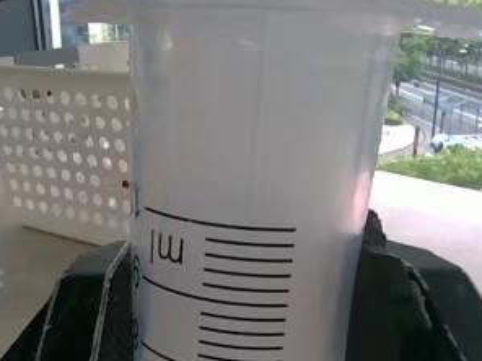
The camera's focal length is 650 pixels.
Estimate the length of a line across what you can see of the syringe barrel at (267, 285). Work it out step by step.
True size ≈ 3.1 cm
Edges: (135, 267), (350, 297)
Size in pixels = √((350 - 135)² + (297 - 267)²) = 217 px
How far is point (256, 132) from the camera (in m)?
0.08
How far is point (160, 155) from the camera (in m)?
0.09
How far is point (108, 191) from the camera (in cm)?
43.2
